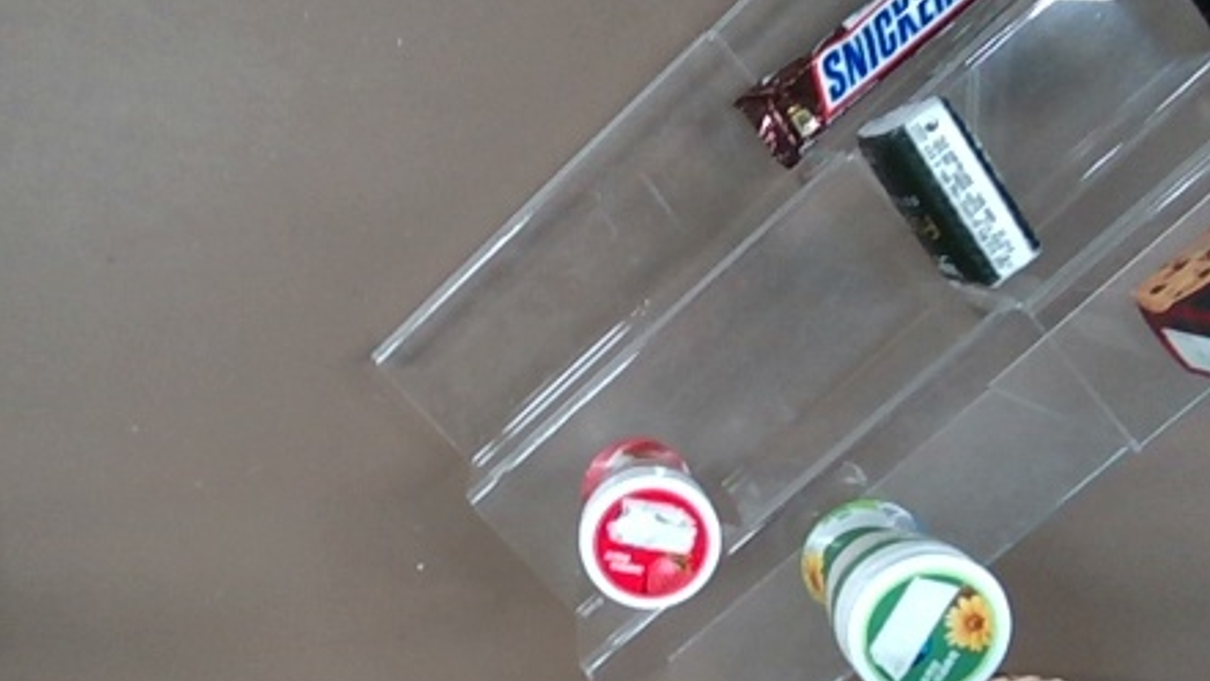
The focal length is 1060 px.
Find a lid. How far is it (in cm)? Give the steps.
Location: (648, 525)
Edge pixels: (580, 538), (720, 538)
Apparent span = 720 − 580 = 140 px
Real span ≈ 5.4 cm
Distance from the camera = focal length × real span / apparent span = 1060 × 5.4 / 140 = 40.9 cm
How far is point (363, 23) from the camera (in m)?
0.530
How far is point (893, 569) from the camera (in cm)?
34.7
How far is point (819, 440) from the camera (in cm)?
54.3
